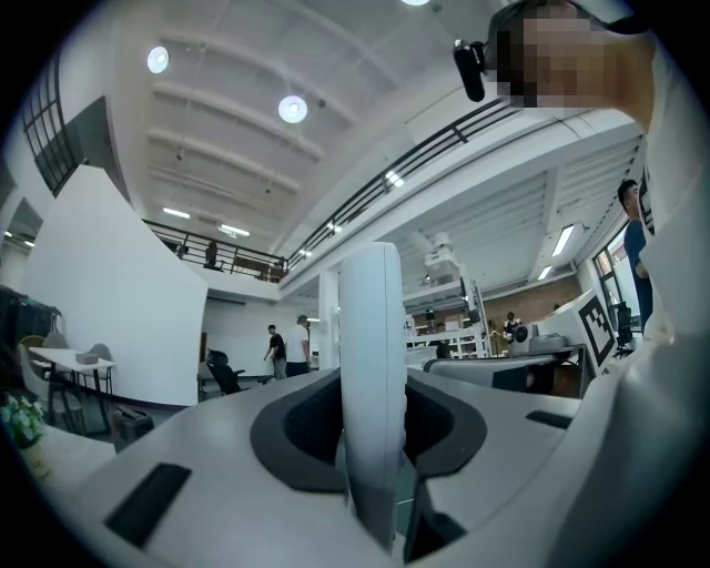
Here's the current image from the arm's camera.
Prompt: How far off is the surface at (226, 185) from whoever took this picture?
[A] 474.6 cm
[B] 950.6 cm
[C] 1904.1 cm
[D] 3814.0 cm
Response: A

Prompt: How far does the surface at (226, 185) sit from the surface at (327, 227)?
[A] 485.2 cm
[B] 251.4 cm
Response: A

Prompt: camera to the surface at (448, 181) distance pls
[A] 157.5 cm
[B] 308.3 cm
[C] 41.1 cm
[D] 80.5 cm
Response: A

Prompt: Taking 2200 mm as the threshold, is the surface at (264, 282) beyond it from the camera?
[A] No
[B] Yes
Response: B

